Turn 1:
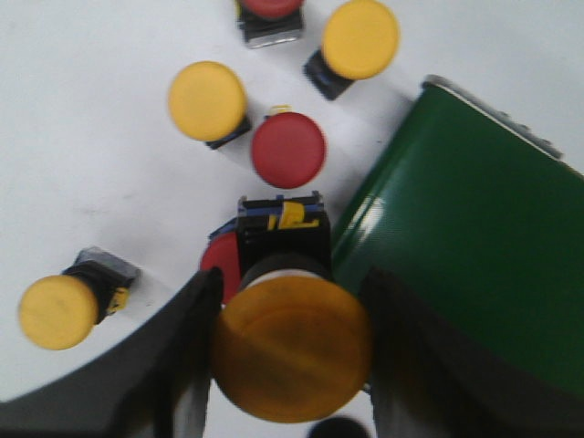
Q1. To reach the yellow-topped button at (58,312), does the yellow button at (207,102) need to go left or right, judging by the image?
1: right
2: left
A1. 2

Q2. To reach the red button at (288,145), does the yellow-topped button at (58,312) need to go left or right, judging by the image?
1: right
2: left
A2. 1

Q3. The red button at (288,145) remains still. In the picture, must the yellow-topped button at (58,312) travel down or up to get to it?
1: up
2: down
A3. 1

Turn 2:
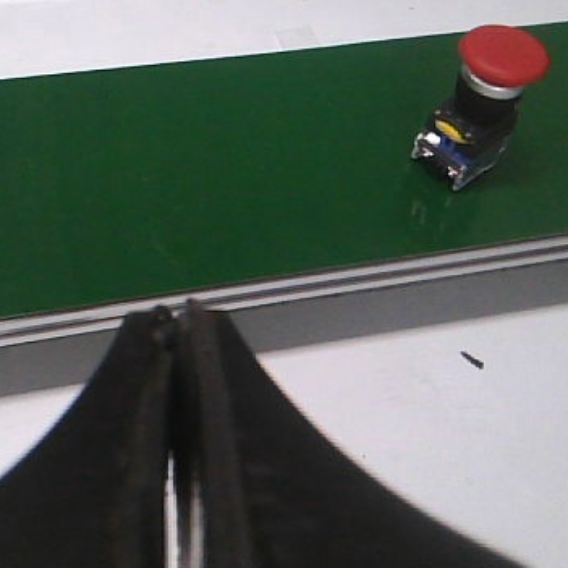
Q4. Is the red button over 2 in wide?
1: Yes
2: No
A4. 2

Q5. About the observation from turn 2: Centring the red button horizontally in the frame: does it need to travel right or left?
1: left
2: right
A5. 1

